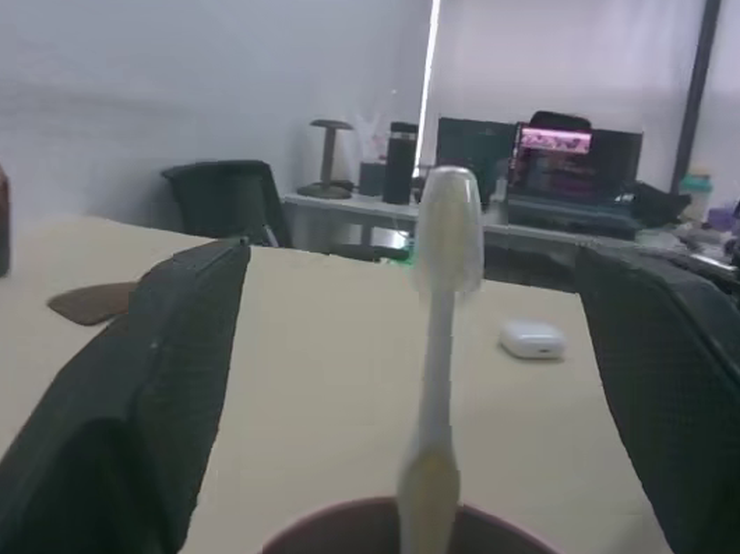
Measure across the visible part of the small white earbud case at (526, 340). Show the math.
Physical size: about 5.9 cm
Edges: (498, 338), (564, 343)
Size in the image = sqrt((564 - 498)^2 + (343 - 338)^2) = 66 px
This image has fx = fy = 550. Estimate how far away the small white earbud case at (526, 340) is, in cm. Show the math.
Depth = focal length * physical size / size in the image = 550 * 5.9 / 66 = 49.2 cm
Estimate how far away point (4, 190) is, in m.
0.54
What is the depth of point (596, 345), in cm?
9.4
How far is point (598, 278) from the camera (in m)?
0.09
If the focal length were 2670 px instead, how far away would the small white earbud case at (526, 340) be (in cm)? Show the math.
Depth = focal length * physical size / size in the image = 2670 * 5.9 / 66 = 238.7 cm
